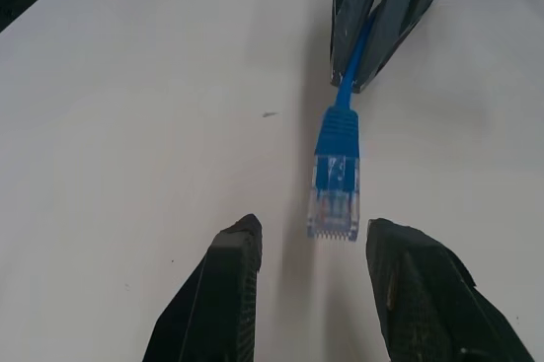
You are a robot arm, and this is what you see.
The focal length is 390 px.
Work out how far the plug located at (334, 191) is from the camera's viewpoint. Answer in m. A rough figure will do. 0.10m
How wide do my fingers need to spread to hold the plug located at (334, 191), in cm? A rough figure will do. 1cm
